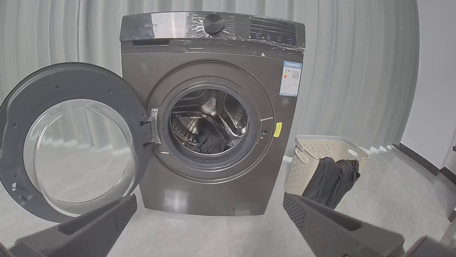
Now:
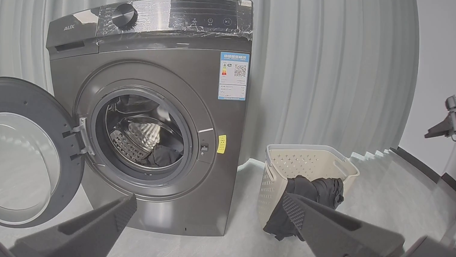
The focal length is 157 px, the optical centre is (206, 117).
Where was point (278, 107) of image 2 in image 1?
[299, 105]
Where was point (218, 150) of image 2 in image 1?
[275, 135]
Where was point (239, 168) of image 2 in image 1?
hidden
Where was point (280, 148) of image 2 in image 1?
[305, 138]
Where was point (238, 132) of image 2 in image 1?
[290, 120]
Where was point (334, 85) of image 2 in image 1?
[345, 86]
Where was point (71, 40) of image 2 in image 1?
[154, 37]
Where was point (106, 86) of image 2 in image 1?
[186, 81]
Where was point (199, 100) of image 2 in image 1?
[265, 95]
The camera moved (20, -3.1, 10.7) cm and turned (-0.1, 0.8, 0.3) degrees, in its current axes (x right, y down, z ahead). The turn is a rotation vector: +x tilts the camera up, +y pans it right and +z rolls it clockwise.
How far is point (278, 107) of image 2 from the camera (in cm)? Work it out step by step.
Match in image 1: (299, 105)
Lens distortion: too large to triangulate
Depth ≈ 94.3 cm
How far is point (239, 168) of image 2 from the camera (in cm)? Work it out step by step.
Match in image 1: hidden, so can't triangulate
Depth ≈ 104.0 cm
